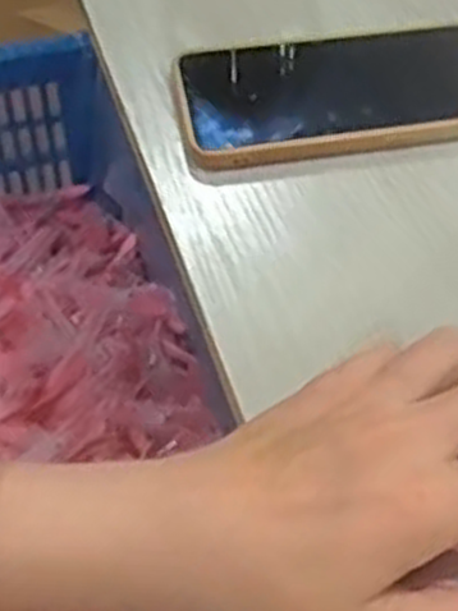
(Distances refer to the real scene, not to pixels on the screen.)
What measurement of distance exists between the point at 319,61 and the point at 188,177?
10.3 cm

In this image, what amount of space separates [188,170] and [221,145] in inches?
0.87

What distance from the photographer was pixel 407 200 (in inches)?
18.16

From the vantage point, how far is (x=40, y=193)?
45.49 inches

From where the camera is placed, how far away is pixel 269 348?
0.42 meters

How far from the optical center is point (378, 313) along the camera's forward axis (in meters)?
0.43

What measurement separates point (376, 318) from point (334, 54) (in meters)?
0.15

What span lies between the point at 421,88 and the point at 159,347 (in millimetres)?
398

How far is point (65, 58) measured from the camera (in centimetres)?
105.5

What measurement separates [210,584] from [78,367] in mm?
512

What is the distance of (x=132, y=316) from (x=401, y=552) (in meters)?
0.58

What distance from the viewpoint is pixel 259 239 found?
448 mm

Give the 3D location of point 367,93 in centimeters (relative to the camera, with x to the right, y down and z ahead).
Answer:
(6.8, -10.3, 49.1)

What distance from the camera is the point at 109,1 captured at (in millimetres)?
531

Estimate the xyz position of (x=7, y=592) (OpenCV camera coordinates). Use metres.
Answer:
(-0.064, 0.082, 0.324)

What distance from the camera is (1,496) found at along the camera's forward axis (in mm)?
335

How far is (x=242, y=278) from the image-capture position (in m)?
0.43

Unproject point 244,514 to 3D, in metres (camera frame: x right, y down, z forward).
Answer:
(0.006, 0.063, 0.326)
